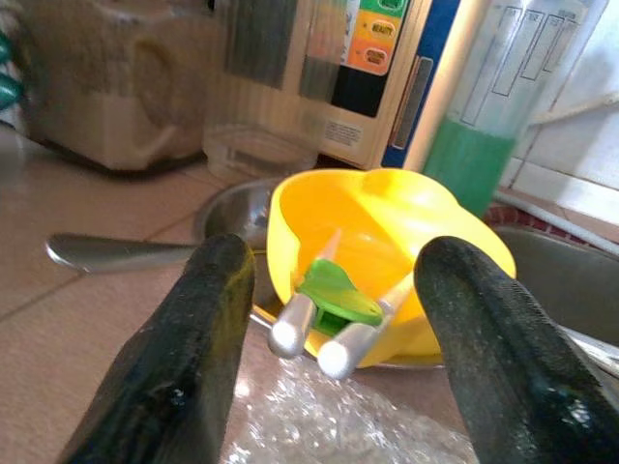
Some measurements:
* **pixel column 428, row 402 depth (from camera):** 159 mm
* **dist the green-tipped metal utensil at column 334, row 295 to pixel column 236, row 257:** 28 mm
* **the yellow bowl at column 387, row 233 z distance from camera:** 223 mm
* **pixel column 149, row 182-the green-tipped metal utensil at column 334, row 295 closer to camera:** The green-tipped metal utensil at column 334, row 295
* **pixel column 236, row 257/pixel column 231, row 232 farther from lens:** Pixel column 231, row 232
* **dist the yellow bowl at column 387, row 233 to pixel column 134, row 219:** 149 mm
